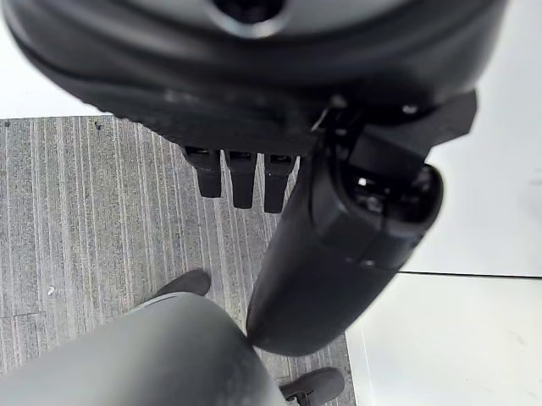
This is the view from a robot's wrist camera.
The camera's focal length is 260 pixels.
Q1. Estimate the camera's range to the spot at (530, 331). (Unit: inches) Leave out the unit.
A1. 9.9

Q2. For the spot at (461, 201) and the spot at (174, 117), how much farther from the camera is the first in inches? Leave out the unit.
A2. 9.8

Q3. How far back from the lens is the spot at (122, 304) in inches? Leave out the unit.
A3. 21.6

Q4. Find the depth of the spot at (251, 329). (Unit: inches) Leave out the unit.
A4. 3.5

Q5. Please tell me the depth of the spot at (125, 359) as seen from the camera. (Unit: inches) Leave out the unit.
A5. 3.2

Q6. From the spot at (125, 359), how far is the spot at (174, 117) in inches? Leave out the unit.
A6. 3.0

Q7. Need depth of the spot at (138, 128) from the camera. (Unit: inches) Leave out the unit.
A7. 23.4

